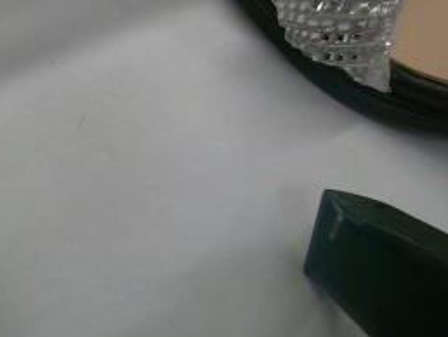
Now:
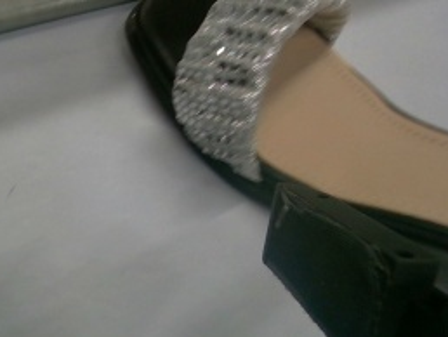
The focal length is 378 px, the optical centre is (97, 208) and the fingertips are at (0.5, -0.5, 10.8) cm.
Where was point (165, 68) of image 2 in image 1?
out of view
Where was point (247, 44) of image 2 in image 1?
out of view
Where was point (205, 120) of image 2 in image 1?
[321, 14]
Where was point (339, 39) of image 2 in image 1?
out of view
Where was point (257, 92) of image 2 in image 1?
out of view
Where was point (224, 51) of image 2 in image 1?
out of view
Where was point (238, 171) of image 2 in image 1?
[361, 78]
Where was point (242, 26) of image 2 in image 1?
out of view
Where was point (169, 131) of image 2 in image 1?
[260, 43]
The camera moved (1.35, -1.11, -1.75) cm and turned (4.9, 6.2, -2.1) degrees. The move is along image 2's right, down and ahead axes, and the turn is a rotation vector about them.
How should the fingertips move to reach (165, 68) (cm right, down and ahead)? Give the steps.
In image 1: out of view, so can't triangulate
Estimated depth ≈ 15.6 cm
Right of the camera = (x - centre x) * depth / focal length = (165 - 97) * 15.6 / 378 = 2.8 cm
Down from the camera = (y - centre y) * depth / focal length = (68 - 208) * 15.6 / 378 = -5.8 cm
From the fingertips = (right, down, depth) - fingertips = (2.8, -5.8, 15.6) - (0.5, -0.5, 10.8) = (2.3, -5.3, 4.8) cm
Between the fingers? no
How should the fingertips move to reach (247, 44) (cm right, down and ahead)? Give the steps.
In image 1: out of view, so can't triangulate
Estimated depth ≈ 12.4 cm
Right of the camera = (x - centre x) * depth / focal length = (247 - 97) * 12.4 / 378 = 4.9 cm
Down from the camera = (y - centre y) * depth / focal length = (44 - 208) * 12.4 / 378 = -5.4 cm
From the fingertips = (right, down, depth) - fingertips = (4.9, -5.4, 12.4) - (0.5, -0.5, 10.8) = (4.4, -4.9, 1.6) cm
Between the fingers? no
